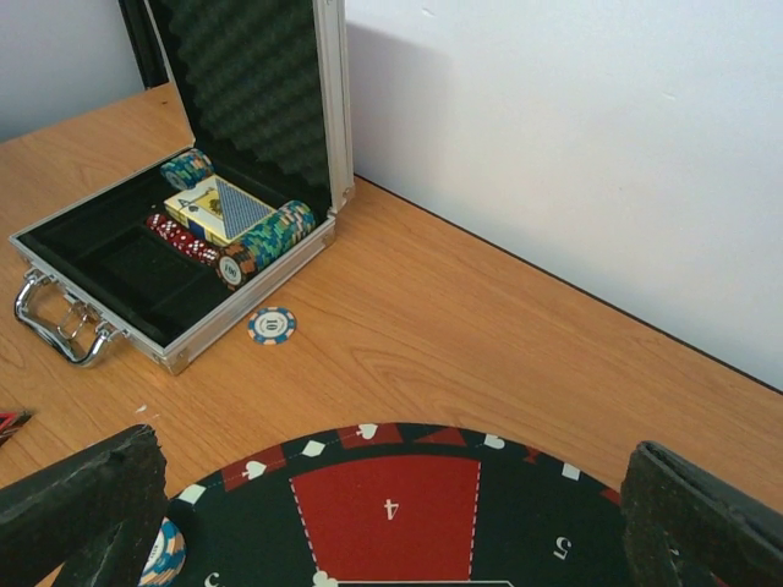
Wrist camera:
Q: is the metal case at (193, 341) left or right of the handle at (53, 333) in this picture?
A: right
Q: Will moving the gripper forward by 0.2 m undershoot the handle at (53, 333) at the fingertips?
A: yep
